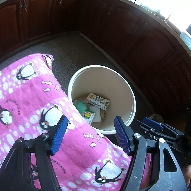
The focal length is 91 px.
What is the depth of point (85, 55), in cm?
102.6
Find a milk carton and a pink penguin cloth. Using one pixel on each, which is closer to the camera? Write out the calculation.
Milk carton: at (98, 101), depth ≈ 48.2 cm
Pink penguin cloth: at (26, 95), depth ≈ 15.5 cm
Compare the depths: 15.5 < 48.2
Closer: pink penguin cloth
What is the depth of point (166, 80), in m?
0.642
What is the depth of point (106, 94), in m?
0.486
